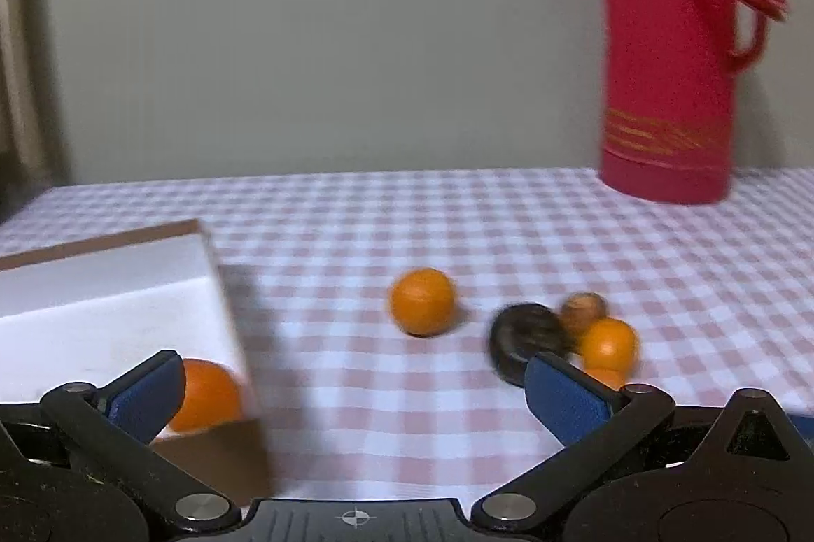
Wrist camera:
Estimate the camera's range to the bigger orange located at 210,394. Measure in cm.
Roughly 20.1 cm
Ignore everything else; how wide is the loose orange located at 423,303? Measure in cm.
Roughly 3.9 cm
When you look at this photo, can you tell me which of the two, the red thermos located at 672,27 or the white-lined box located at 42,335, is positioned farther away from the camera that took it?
The red thermos
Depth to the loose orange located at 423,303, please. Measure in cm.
Roughly 27.3 cm
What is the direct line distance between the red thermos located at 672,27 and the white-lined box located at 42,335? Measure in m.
Roughly 0.553 m
